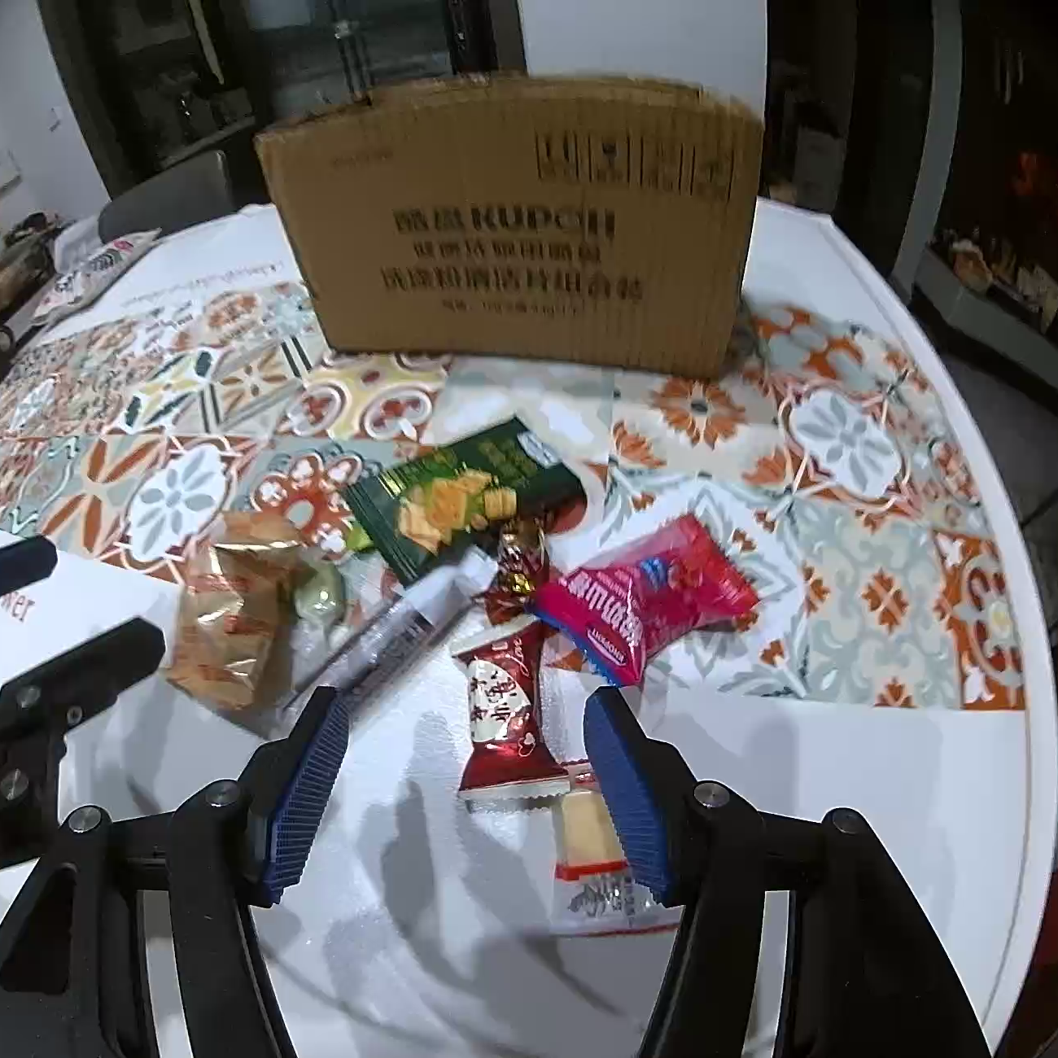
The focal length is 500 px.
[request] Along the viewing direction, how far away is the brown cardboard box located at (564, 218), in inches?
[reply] About 7.1in from the camera.
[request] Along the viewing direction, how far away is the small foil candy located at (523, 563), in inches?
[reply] About 7.1in from the camera.
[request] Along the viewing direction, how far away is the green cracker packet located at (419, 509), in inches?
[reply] About 7.5in from the camera.
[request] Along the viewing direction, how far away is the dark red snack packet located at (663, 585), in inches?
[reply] About 6.2in from the camera.
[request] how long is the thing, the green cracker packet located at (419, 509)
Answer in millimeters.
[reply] 85mm.
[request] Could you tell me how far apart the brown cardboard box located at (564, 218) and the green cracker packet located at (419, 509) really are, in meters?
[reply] That's roughly 0.145m.
